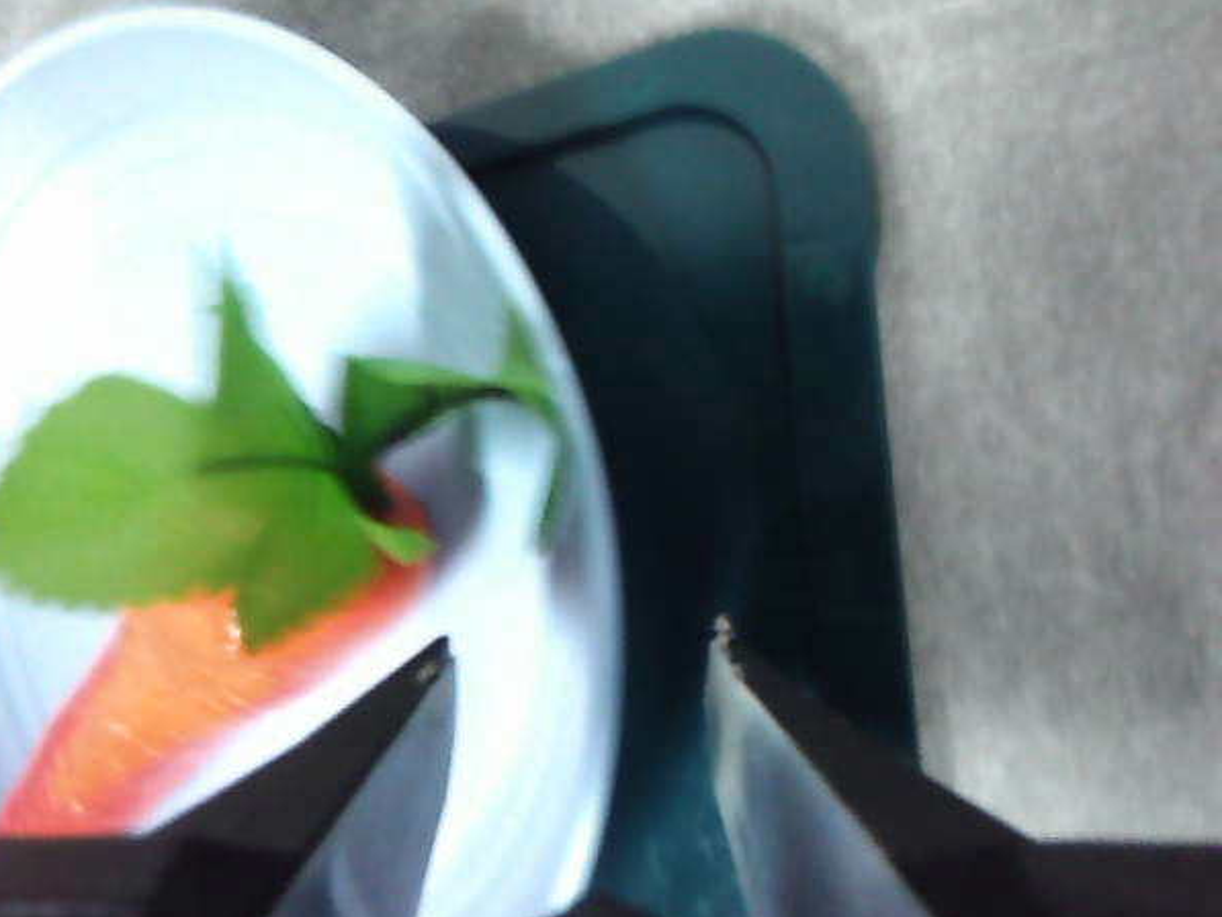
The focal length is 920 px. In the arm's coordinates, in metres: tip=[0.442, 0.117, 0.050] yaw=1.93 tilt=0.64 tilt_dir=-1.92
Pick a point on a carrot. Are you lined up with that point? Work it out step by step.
Carrot: at (136, 709)
Going straight down, the gripper lands at: (601, 700)
Offset right in the picture ≈ -0.085 m
Offset up in the picture ≈ -0.009 m
Picture right, in the arm's axes = (cos(yaw), sin(yaw)) = (cos(1.93), sin(1.93)) = (-0.352, 0.936)
Picture up, in the arm's axes = (-sin(yaw), cos(yaw)) = (-0.936, -0.352)
Move = offset right × picture right + offset up × picture up = -0.085 × (-0.352, 0.936) + (-0.009) × (-0.936, -0.352) = (0.038, -0.076) m
Target = tip + move = (0.442, 0.117) + (0.038, -0.076) = (0.480, 0.041) m
Length of the move = √(0.038² + (-0.076)²) = 0.085 m
Lined up (within 0.02 m)? 0.085 ≥ 0.02, so no
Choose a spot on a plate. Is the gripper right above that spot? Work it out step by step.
Plate: at (35, 238)
Going straight down, the gripper lands at: (601, 700)
Offset right in the picture ≈ -0.131 m
Offset up in the picture ≈ 0.080 m
Picture right, in the arm's axes = (cos(yaw), sin(yaw)) = (cos(1.93), sin(1.93)) = (-0.352, 0.936)
Picture up, in the arm's axes = (-sin(yaw), cos(yaw)) = (-0.936, -0.352)
Move = offset right × picture right + offset up × picture up = -0.131 × (-0.352, 0.936) + 0.080 × (-0.936, -0.352) = (-0.029, -0.151) m
Target = tip + move = (0.442, 0.117) + (-0.029, -0.151) = (0.413, -0.034) m
Length of the move = √((-0.029)² + (-0.151)²) = 0.154 m
Lined up (within 0.02 m)? 0.154 ≥ 0.02, so no
